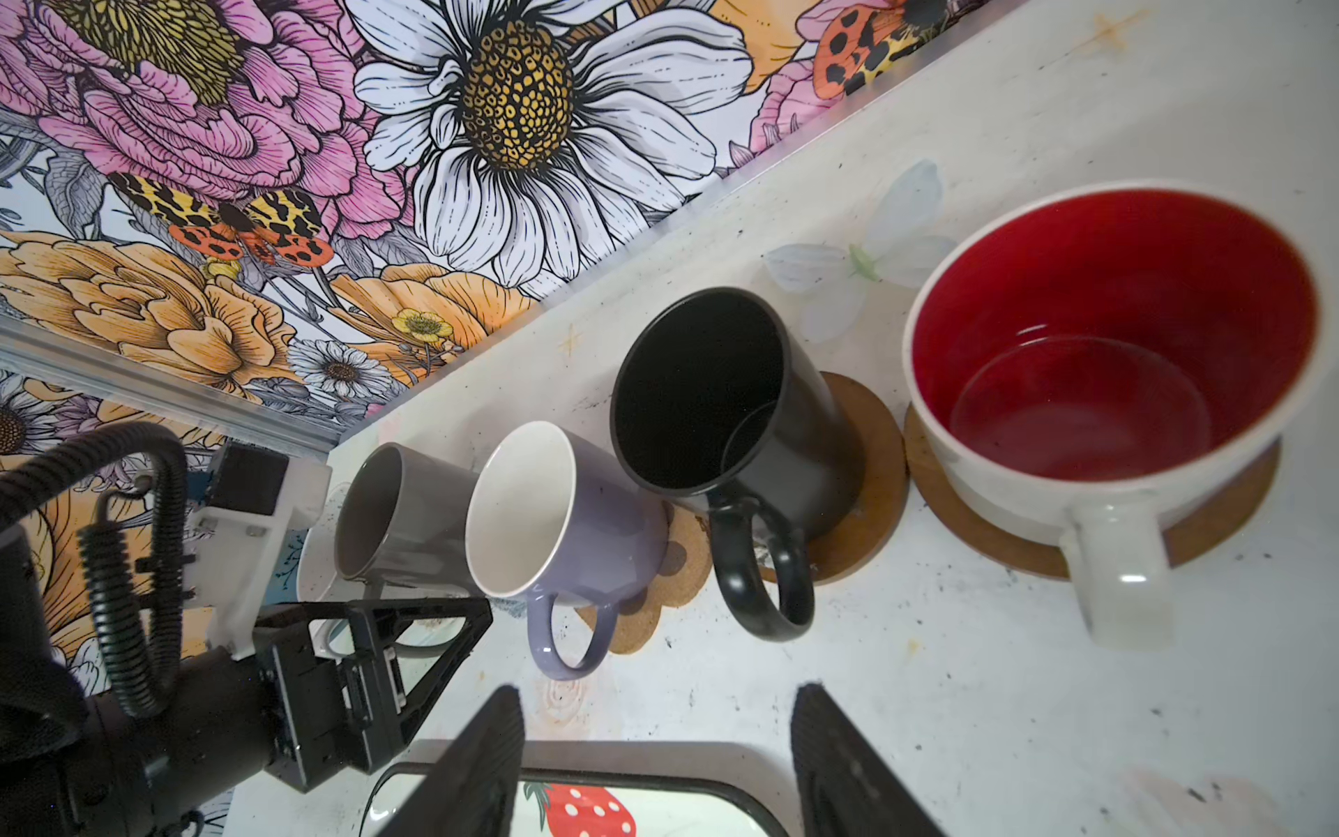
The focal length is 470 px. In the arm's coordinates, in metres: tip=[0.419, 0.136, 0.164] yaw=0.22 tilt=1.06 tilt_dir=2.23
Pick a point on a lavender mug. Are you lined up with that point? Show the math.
Lavender mug: at (579, 522)
Spot straight below the gripper: (862, 693)
Gap right in the image: about -0.094 m
Gap up in the image: about 0.070 m
Image right, in the arm's axes = (cos(yaw), sin(yaw)) = (cos(0.22), sin(0.22)) = (0.976, 0.218)
Image up, in the arm's axes = (-sin(yaw), cos(yaw)) = (-0.218, 0.976)
Move = gap right * image right + gap up * image up = -0.094 * (0.976, 0.218) + 0.070 * (-0.218, 0.976) = (-0.107, 0.048) m
New position = tip + move = (0.419, 0.136) + (-0.107, 0.048) = (0.312, 0.184) m
Length of the move = sqrt((-0.107)^2 + 0.048^2) = 0.117 m
Lined up (within 0.02 m)? 0.117 >= 0.02, so no
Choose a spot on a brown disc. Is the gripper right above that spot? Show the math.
Brown disc: at (872, 492)
Spot straight below the gripper: (862, 693)
Gap right in the image: about 0.023 m
Gap up in the image: about 0.079 m
Image right, in the arm's axes = (cos(yaw), sin(yaw)) = (cos(0.22), sin(0.22)) = (0.976, 0.218)
Image up, in the arm's axes = (-sin(yaw), cos(yaw)) = (-0.218, 0.976)
Move = gap right * image right + gap up * image up = 0.023 * (0.976, 0.218) + 0.079 * (-0.218, 0.976) = (0.005, 0.082) m
New position = tip + move = (0.419, 0.136) + (0.005, 0.082) = (0.424, 0.218) m
Length of the move = sqrt(0.005^2 + 0.082^2) = 0.082 m
Lined up (within 0.02 m)? 0.082 >= 0.02, so no
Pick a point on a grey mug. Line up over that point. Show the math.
Grey mug: at (406, 507)
Spot straight below the gripper: (862, 693)
Gap right in the image: about -0.202 m
Gap up in the image: about 0.091 m
Image right, in the arm's axes = (cos(yaw), sin(yaw)) = (cos(0.22), sin(0.22)) = (0.976, 0.218)
Image up, in the arm's axes = (-sin(yaw), cos(yaw)) = (-0.218, 0.976)
Move = gap right * image right + gap up * image up = -0.202 * (0.976, 0.218) + 0.091 * (-0.218, 0.976) = (-0.217, 0.045) m
New position = tip + move = (0.419, 0.136) + (-0.217, 0.045) = (0.202, 0.181) m
Length of the move = sqrt((-0.217)^2 + 0.045^2) = 0.222 m
Lined up before the move (within 0.02 m)? 0.222 >= 0.02, so no
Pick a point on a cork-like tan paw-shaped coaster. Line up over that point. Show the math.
Cork-like tan paw-shaped coaster: at (685, 559)
Spot straight below the gripper: (862, 693)
Gap right in the image: about -0.087 m
Gap up in the image: about 0.066 m
Image right, in the arm's axes = (cos(yaw), sin(yaw)) = (cos(0.22), sin(0.22)) = (0.976, 0.218)
Image up, in the arm's axes = (-sin(yaw), cos(yaw)) = (-0.218, 0.976)
Move = gap right * image right + gap up * image up = -0.087 * (0.976, 0.218) + 0.066 * (-0.218, 0.976) = (-0.099, 0.045) m
New position = tip + move = (0.419, 0.136) + (-0.099, 0.045) = (0.320, 0.181) m
Length of the move = sqrt((-0.099)^2 + 0.045^2) = 0.109 m
Lined up before the move (within 0.02 m)? 0.109 >= 0.02, so no
